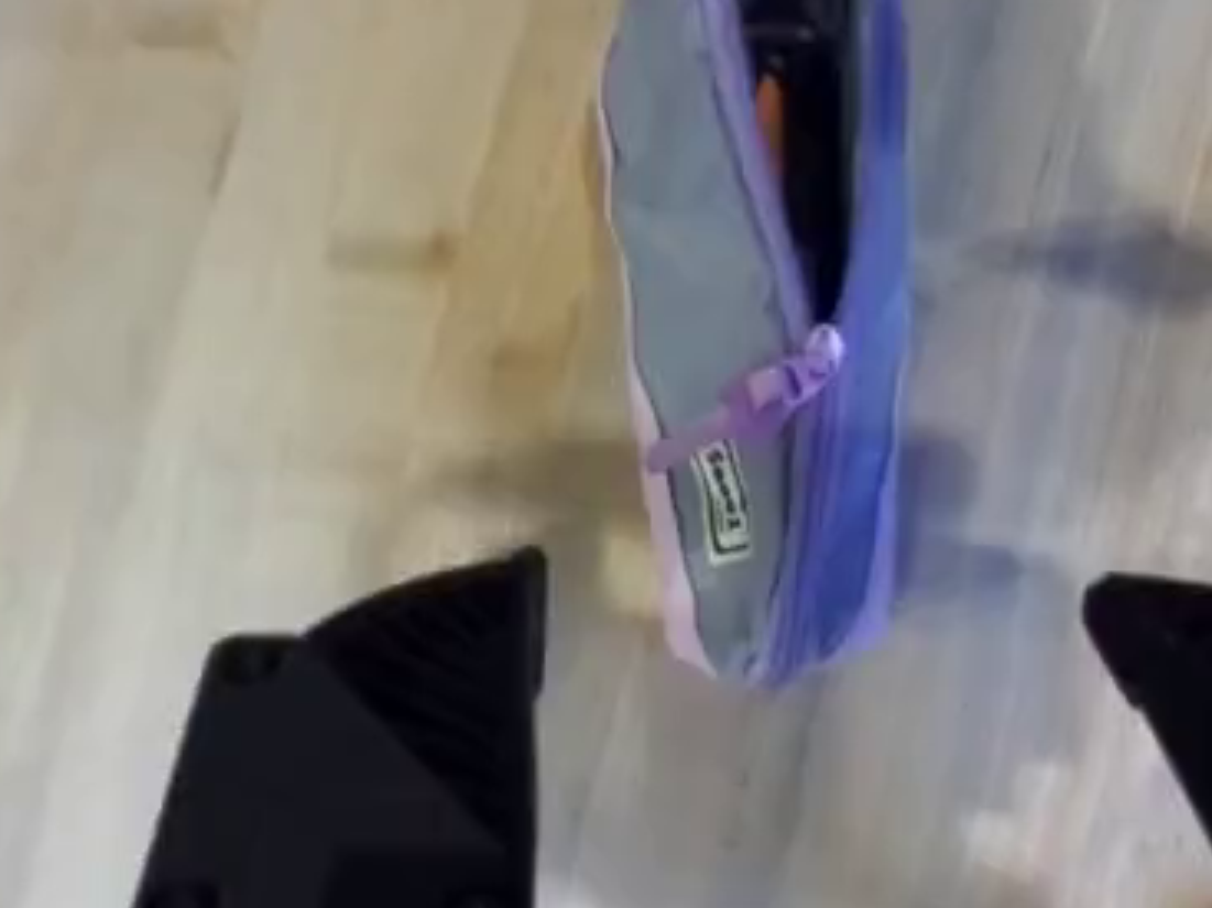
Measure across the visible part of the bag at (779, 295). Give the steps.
Physical size ≈ 7.7 cm
Opposite edges: (626, 299), (906, 293)
Size in the image = √((906 − 626)² + (299 − 293)²) = 280 px
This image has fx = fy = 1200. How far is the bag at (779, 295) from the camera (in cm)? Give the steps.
Distance = focal length × physical size ÷ size in the image = 1200 × 7.7 ÷ 280 = 33.0 cm
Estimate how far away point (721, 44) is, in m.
0.312
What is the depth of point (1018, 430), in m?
0.396
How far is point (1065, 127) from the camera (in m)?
0.399
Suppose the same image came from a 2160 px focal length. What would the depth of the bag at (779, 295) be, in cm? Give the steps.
Distance = focal length × physical size ÷ size in the image = 2160 × 7.7 ÷ 280 = 59.4 cm
